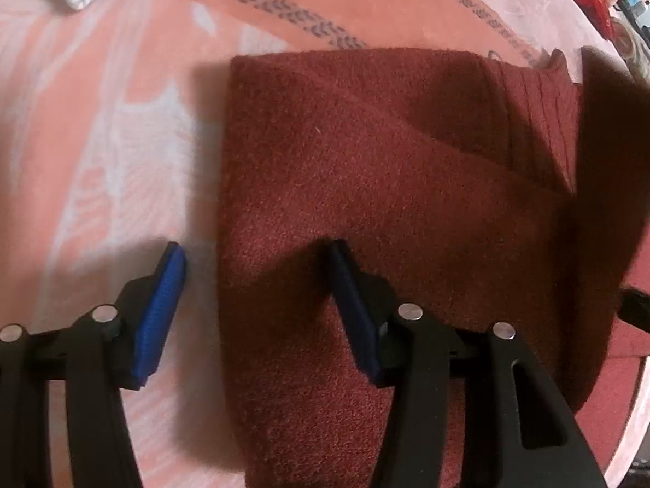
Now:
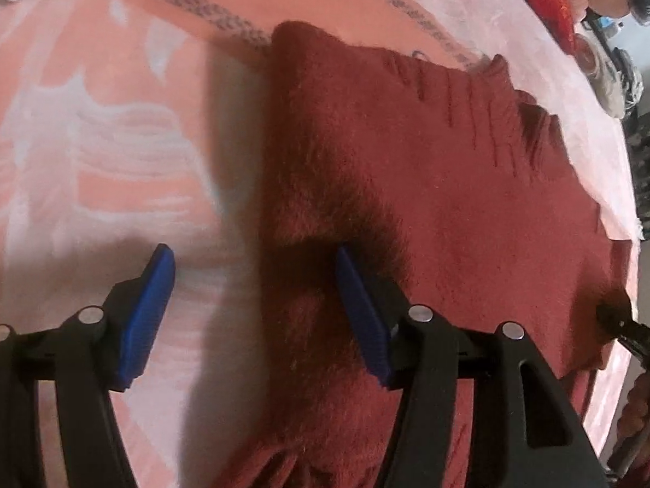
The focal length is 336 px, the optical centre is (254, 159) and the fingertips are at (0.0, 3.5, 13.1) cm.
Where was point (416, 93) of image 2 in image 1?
[502, 96]
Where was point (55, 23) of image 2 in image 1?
[132, 32]
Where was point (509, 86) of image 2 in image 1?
[569, 81]
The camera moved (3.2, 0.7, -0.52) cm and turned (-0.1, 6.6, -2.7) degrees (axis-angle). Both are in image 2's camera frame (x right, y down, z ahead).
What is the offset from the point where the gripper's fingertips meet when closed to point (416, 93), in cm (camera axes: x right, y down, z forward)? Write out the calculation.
Match in image 1: (502, 96)
Lens distortion: too large to triangulate
Estimated depth ≈ 16.5 cm
Right of the camera ≈ 8.9 cm
Down from the camera ≈ -3.6 cm
Offset = (right, down, depth) − fingertips = (8.9, -3.6, 16.5) − (0.0, 3.5, 13.1) = (8.9, -7.1, 3.4) cm
Would closing now pinch that exact spot? no
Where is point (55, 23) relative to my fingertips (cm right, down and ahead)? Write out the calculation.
Match in image 1: (132, 32)
Lens distortion: too large to triangulate
Estimated depth ≈ 13.8 cm
Right of the camera ≈ -10.1 cm
Down from the camera ≈ -6.9 cm
Offset = (right, down, depth) − fingertips = (-10.1, -6.9, 13.8) − (0.0, 3.5, 13.1) = (-10.1, -10.4, 0.7) cm
Would closing now pinch that exact spot? no
